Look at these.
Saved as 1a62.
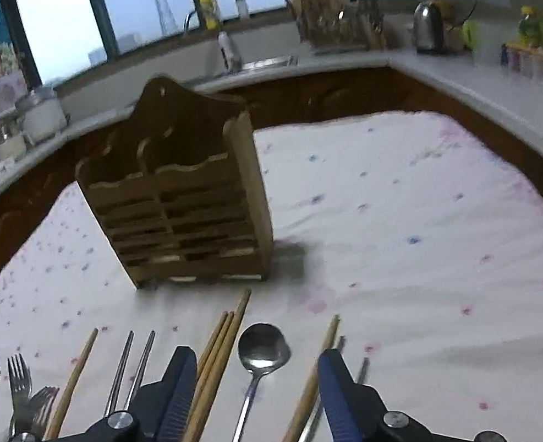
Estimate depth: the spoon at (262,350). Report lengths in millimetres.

Roughly 225mm.

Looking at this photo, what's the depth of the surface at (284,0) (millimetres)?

Roughly 1624mm.

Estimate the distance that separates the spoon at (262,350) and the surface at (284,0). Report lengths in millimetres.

Roughly 1938mm.

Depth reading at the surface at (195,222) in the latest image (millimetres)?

Roughly 276mm.

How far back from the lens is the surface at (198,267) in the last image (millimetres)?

Roughly 303mm.

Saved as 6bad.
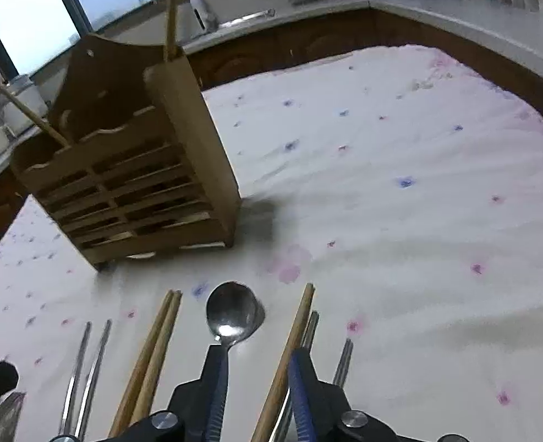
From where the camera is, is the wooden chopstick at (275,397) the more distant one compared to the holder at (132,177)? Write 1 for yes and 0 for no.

0

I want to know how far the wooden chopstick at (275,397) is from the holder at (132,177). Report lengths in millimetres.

Roughly 169mm.

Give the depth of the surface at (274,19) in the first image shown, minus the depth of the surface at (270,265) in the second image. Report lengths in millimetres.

1334mm.

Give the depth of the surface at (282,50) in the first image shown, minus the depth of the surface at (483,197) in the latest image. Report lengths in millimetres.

1427mm.

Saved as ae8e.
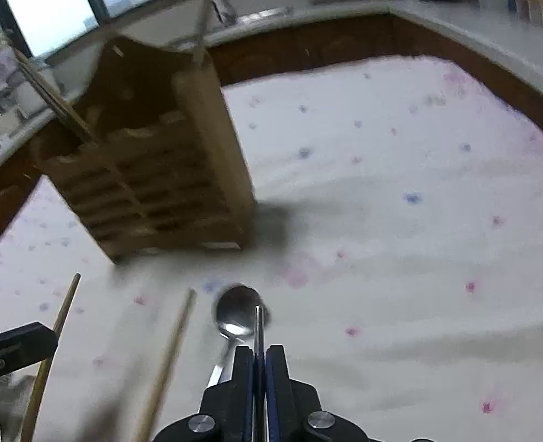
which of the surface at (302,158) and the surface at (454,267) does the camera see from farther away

The surface at (302,158).

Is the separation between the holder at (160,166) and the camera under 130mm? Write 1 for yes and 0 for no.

0

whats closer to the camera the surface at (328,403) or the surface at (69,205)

The surface at (328,403).

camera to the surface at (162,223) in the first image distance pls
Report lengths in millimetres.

Roughly 278mm.

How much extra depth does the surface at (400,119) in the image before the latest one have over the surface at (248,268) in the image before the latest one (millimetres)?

Roughly 94mm.

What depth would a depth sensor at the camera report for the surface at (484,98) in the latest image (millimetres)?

Roughly 368mm.

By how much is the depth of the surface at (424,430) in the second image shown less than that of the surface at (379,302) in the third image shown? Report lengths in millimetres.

80mm.

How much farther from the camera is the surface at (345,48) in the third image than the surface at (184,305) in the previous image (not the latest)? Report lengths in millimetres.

912mm.

